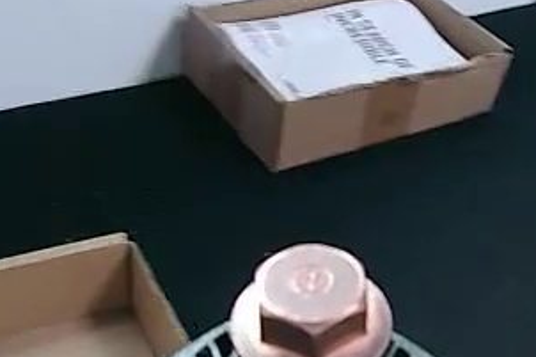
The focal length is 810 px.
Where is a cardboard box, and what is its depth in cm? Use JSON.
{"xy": [291, 134], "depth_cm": 45.5}
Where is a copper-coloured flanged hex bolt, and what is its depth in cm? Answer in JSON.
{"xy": [311, 322], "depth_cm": 10.2}
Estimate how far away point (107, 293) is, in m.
0.359
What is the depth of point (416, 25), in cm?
57.3
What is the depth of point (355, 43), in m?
0.533
